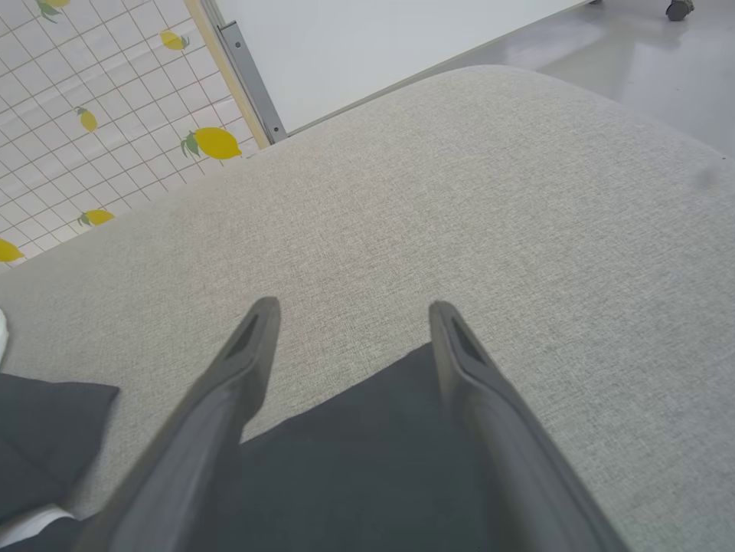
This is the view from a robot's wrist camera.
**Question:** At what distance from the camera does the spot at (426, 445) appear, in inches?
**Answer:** 6.7 inches.

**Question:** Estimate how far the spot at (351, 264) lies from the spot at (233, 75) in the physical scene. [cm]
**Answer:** 70.2 centimeters.

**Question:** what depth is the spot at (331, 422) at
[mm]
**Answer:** 185 millimeters.

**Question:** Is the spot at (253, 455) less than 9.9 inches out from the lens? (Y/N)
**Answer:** Y.

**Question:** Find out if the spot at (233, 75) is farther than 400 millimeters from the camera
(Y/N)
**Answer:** Y.

